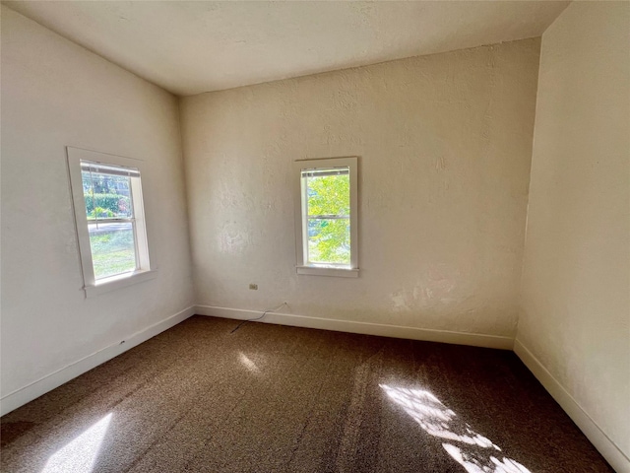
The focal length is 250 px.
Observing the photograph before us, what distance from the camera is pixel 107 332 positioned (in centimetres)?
250

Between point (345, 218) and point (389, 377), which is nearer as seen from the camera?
point (389, 377)

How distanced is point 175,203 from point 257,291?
156cm

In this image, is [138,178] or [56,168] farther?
[138,178]

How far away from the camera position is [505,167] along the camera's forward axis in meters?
2.36

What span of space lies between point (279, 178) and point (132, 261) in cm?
191

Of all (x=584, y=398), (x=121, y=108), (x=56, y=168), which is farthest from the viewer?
(x=121, y=108)

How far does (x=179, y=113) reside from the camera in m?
3.30

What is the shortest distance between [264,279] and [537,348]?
2832mm

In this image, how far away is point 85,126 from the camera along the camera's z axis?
230 cm

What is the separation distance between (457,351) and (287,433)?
1856mm

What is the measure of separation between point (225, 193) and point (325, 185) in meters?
1.31

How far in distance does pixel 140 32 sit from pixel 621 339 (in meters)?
3.94

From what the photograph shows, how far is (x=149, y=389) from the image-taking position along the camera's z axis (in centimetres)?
208

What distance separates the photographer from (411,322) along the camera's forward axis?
2.78m

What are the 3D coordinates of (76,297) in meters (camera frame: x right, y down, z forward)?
(-2.14, 0.54, 2.24)

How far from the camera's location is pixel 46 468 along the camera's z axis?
4.73ft

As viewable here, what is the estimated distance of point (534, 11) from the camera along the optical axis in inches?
74.9

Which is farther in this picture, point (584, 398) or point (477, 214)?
point (477, 214)

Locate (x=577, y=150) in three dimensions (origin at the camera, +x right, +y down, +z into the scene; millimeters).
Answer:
(1846, -606, 1761)

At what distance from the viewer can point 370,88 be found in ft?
8.57

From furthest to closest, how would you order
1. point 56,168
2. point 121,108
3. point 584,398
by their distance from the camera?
1. point 121,108
2. point 56,168
3. point 584,398

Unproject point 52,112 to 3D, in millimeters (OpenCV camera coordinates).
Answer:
(-2181, -1027, 2080)
